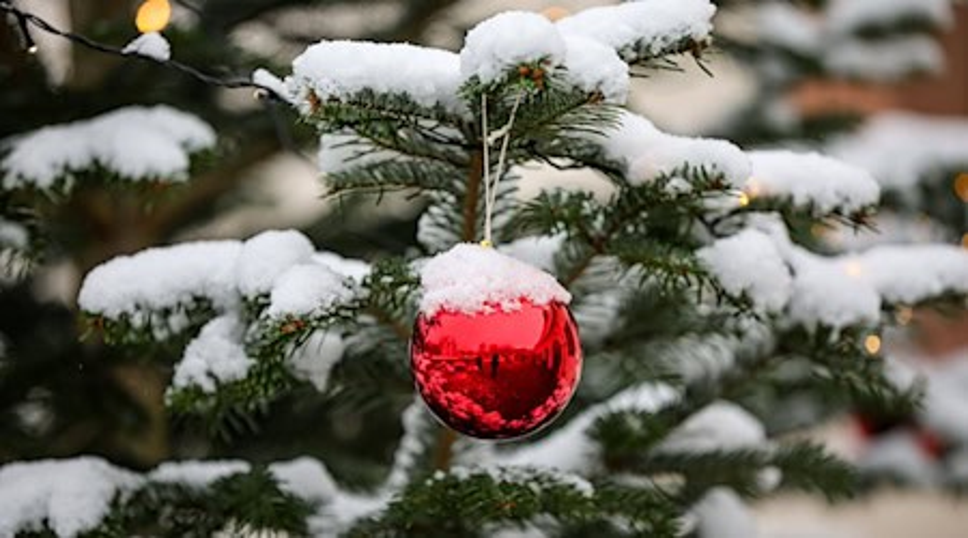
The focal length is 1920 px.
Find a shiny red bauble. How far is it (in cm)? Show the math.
Pixel: (497, 366)
Endpoints: (414, 375), (579, 360)
Apparent size = √((579 − 414)² + (375 − 360)²) = 166 px
True size ≈ 7.7 cm
Distance = focal length × true size / apparent size = 1920 × 7.7 / 166 = 89.1 cm
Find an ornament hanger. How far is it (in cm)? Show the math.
Pixel: (500, 158)
Endpoints: (485, 246), (521, 91)
Apparent size = √((521 − 485)² + (246 − 91)²) = 159 px
True size ≈ 7.9 cm
Distance = focal length × true size / apparent size = 1920 × 7.9 / 159 = 95.4 cm
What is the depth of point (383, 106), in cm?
89.1
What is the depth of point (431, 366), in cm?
89.4
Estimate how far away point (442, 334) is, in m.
0.886
